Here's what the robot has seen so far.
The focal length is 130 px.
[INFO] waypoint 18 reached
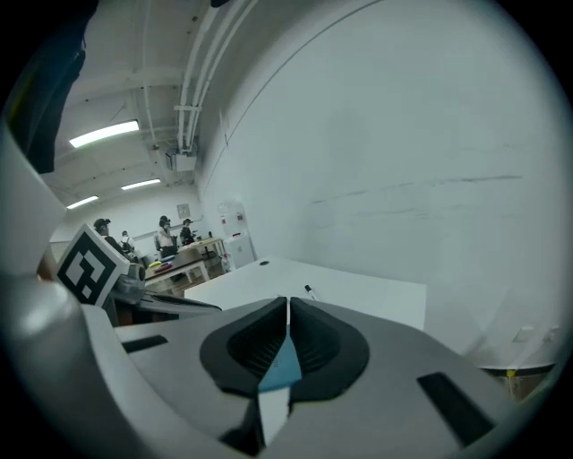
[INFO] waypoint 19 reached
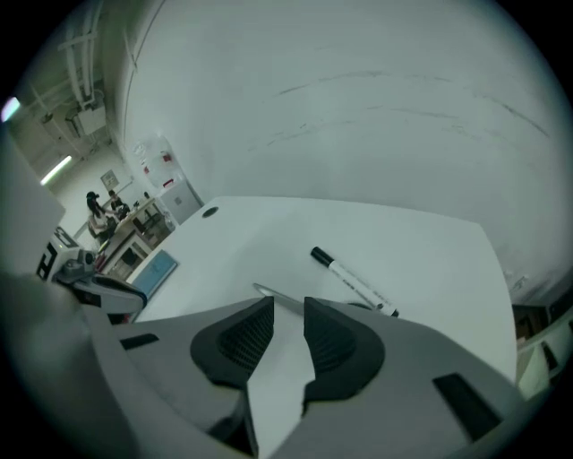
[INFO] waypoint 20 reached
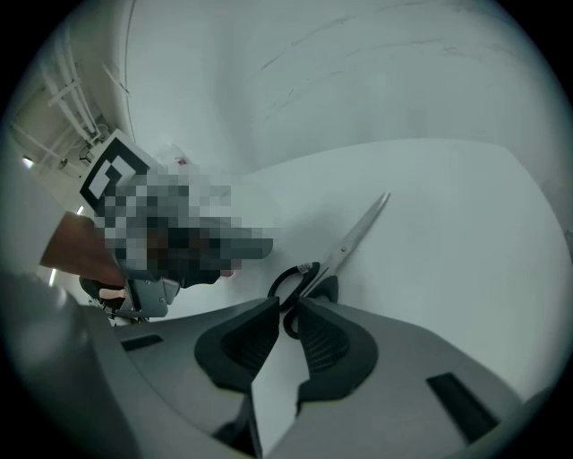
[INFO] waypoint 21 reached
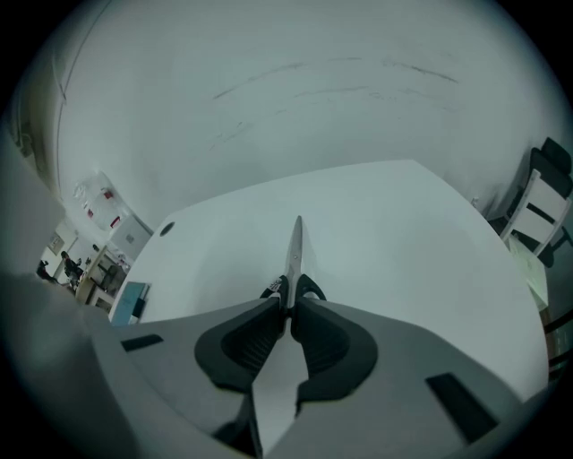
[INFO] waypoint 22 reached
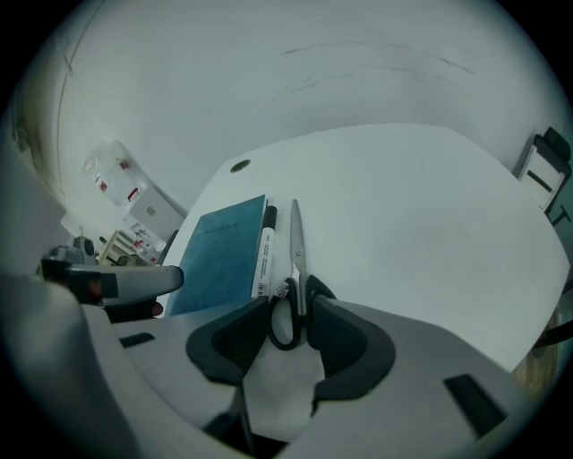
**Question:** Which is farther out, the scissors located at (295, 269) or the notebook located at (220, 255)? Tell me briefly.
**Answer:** The more distant is the notebook.

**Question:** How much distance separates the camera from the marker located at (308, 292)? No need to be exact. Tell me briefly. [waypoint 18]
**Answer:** It's roughly 18 inches from the lens.

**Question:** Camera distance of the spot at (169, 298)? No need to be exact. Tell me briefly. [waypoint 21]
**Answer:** Its depth is about 7 inches.

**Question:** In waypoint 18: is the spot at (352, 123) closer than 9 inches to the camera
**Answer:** nope

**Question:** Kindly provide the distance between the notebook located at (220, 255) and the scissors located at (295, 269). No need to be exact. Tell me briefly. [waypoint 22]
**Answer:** About 4 inches apart.

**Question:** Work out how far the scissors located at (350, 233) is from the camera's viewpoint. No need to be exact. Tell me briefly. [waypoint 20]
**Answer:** I'd estimate 5 inches.

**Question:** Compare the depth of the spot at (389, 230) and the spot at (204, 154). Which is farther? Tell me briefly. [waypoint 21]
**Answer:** The spot at (204, 154) is deeper.

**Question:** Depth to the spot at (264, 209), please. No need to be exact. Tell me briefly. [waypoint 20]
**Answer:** 10 inches from the camera.

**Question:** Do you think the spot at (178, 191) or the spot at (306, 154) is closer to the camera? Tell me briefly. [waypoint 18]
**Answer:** Going with the spot at (306, 154).

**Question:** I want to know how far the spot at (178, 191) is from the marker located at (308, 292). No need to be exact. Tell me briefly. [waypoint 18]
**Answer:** Approximately 244 inches.

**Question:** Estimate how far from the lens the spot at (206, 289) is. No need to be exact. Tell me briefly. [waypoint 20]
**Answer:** Roughly 8 inches.

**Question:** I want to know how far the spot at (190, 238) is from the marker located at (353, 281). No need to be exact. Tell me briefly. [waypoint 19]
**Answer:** I get 17 inches.

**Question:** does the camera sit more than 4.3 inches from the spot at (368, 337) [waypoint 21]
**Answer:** nope

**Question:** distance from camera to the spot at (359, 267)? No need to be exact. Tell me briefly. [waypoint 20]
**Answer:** That's 4 inches.

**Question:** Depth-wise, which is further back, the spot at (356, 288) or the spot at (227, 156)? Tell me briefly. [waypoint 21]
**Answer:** Probably the spot at (227, 156).

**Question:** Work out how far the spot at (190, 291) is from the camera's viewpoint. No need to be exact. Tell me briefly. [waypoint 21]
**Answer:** Depth: 7 inches.

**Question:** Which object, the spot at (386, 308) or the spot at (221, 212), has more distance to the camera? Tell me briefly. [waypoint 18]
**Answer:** It's the spot at (221, 212).

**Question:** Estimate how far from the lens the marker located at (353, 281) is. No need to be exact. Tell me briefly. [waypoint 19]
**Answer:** Maybe 7 inches.

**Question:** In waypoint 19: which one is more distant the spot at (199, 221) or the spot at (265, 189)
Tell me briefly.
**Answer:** It's the spot at (265, 189).

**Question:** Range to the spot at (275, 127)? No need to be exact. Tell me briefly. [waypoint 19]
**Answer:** 17 inches, roughly.

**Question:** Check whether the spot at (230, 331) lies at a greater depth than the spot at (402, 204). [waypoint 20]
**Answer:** nope

